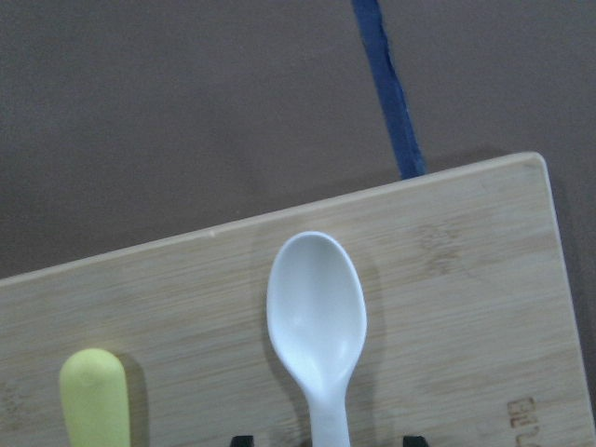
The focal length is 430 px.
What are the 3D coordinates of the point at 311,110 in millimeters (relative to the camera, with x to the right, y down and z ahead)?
(5, -44, 165)

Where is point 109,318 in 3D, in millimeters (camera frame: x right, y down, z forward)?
(-67, 33, 154)

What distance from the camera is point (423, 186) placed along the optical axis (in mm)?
150

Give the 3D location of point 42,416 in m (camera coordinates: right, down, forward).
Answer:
(-0.093, 0.069, 0.156)

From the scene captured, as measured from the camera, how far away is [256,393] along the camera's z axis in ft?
0.511

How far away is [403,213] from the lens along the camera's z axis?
0.494 feet

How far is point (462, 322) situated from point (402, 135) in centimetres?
7.2

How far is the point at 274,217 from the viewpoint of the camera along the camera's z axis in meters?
0.152

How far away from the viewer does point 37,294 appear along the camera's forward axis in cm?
15.3

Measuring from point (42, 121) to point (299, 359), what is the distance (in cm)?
13.1

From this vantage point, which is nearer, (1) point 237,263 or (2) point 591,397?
(1) point 237,263

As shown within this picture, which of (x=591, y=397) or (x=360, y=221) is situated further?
(x=591, y=397)

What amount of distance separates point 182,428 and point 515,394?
121mm

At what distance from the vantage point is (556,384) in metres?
0.156

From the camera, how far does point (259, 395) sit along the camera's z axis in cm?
15.6

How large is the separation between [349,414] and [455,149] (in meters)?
0.106

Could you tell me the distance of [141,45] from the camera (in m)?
0.163

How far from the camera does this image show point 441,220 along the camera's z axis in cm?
15.1

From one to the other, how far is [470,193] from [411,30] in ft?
0.216
